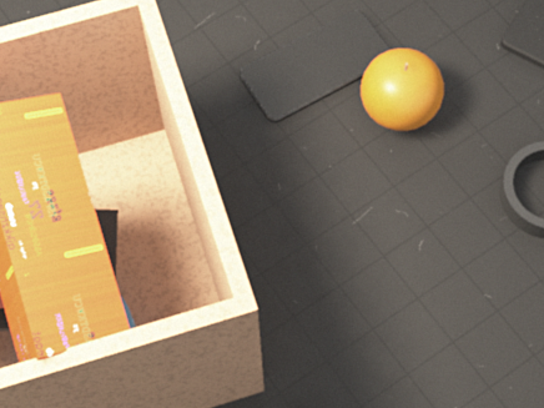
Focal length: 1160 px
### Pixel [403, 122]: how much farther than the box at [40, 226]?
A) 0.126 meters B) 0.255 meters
B

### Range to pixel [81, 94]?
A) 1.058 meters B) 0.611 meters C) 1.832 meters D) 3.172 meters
A

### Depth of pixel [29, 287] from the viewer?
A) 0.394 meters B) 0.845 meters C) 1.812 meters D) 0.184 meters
B

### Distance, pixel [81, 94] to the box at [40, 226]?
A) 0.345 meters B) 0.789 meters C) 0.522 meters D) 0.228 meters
D

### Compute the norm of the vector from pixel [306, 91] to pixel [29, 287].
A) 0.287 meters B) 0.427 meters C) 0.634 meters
B

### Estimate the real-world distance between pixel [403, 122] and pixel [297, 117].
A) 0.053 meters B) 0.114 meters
B

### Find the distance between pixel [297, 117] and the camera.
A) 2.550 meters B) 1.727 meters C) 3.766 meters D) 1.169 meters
D

